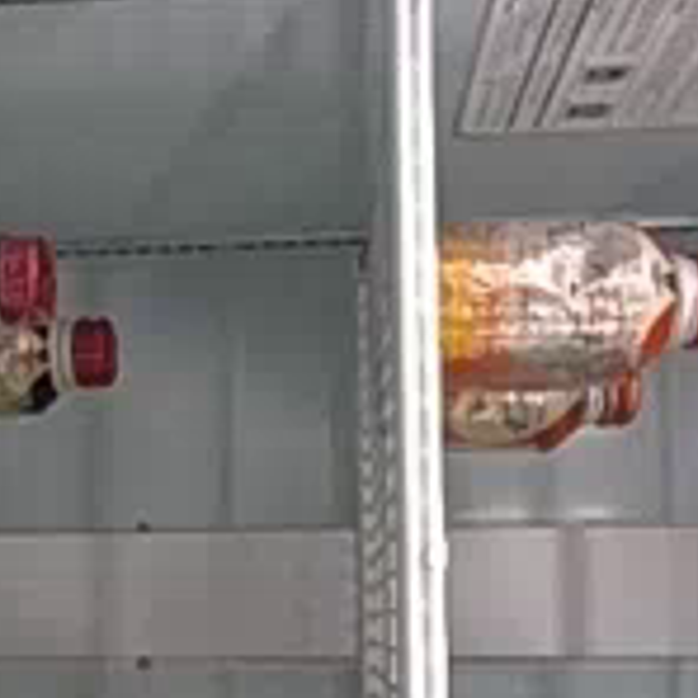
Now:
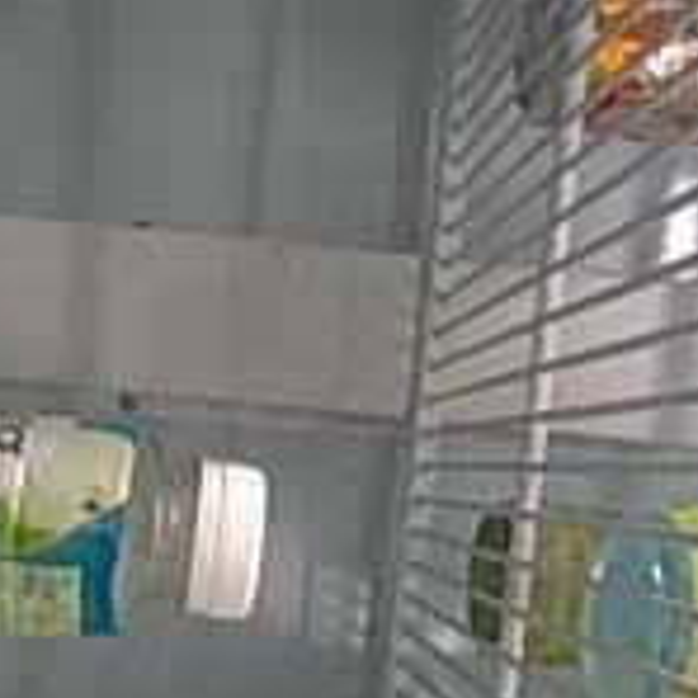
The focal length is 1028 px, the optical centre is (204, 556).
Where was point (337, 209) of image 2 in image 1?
[289, 499]
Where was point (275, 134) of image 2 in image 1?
[235, 449]
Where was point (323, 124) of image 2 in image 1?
[270, 438]
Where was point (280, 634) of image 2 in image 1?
out of view
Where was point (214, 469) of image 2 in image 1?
out of view
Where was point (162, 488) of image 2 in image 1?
out of view
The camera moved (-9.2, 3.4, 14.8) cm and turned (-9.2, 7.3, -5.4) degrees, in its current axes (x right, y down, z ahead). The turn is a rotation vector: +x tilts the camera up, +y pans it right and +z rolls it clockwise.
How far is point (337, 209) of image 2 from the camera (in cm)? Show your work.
In image 1: (289, 499)
Lens distortion: small
Without the rotation = (289, 499) rotated by (9.2, -7.3, 5.4) degrees = (171, 333)
Disparity in x = 171 - 337 = -166 px
Pixels from centre = 171 - 204 = -33 px
Depth = (focal length × move right - pixels from centre × move ahead) / disparity = (1028 × (-9.2) - (-33) × 14.8) / (-166) = (-9457.6 - (-488.4)) / (-166) = -8969.2 / (-166) = 54.0 cm
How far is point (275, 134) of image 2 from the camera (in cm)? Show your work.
In image 1: (235, 449)
Lens distortion: small
Without the rotation = (235, 449) rotated by (9.2, -7.3, 5.4) degrees = (121, 274)
Disparity in x = 121 - 275 = -154 px
Pixels from centre = 121 - 204 = -83 px
Depth = (focal length × move right - pixels from centre × move ahead) / disparity = (1028 × (-9.2) - (-83) × 14.8) / (-154) = (-9457.6 - (-1228.4)) / (-154) = -8229.2 / (-154) = 53.4 cm
